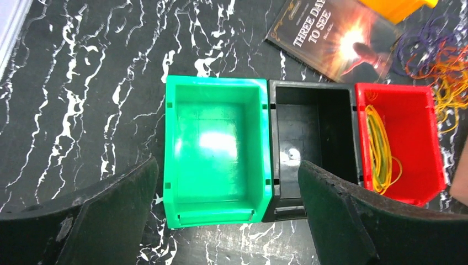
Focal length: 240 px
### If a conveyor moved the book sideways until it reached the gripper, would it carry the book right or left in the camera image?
Left.

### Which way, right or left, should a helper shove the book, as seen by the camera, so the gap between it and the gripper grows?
Right.

